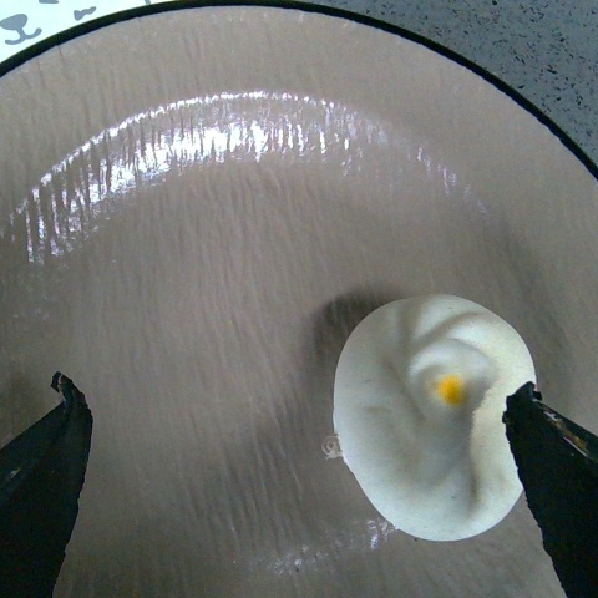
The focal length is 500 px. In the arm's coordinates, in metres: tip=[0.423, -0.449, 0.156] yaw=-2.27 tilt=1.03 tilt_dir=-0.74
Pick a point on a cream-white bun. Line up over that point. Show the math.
Cream-white bun: pixel (429, 370)
Where the gripper would land: (270, 452)
Error right in the picture: about 0.034 m
Error up in the picture: about 0.013 m
Picture right, in the arm's axes = (cos(yaw), sin(yaw)) = (cos(-2.27), sin(-2.27)) = (-0.644, -0.765)
Picture up, in the arm's axes = (-sin(yaw), cos(yaw)) = (0.765, -0.644)
Move = error right * picture right + error up * picture up = 0.034 * (-0.644, -0.765) + 0.013 * (0.765, -0.644) = (-0.012, -0.034) m
Target = tip + move = (0.423, -0.449) + (-0.012, -0.034) = (0.411, -0.483) m
Distance to move = sqrt((-0.012)^2 + (-0.034)^2) = 0.036 m
Lined up already (within 0.02 m)? 0.036 >= 0.02, so no
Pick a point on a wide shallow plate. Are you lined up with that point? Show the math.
Wide shallow plate: pixel (166, 212)
Where the gripper would land: (270, 452)
Error right in the picture: about -0.033 m
Error up in the picture: about 0.067 m
Picture right, in the arm's axes = (cos(yaw), sin(yaw)) = (cos(-2.27), sin(-2.27)) = (-0.644, -0.765)
Picture up, in the arm's axes = (-sin(yaw), cos(yaw)) = (0.765, -0.644)
Move = error right * picture right + error up * picture up = -0.033 * (-0.644, -0.765) + 0.067 * (0.765, -0.644) = (0.073, -0.018) m
Target = tip + move = (0.423, -0.449) + (0.073, -0.018) = (0.496, -0.467) m
Distance to move = sqrt(0.073^2 + (-0.018)^2) = 0.075 m
Lined up (within 0.02 m)? 0.075 >= 0.02, so no
